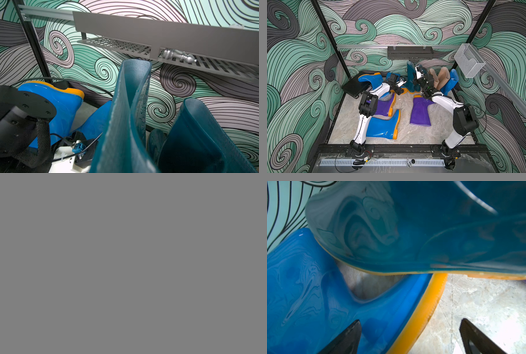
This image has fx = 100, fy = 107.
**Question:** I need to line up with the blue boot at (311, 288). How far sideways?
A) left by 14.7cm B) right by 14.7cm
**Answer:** A

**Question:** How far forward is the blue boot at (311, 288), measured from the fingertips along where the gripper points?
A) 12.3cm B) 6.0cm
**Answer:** B

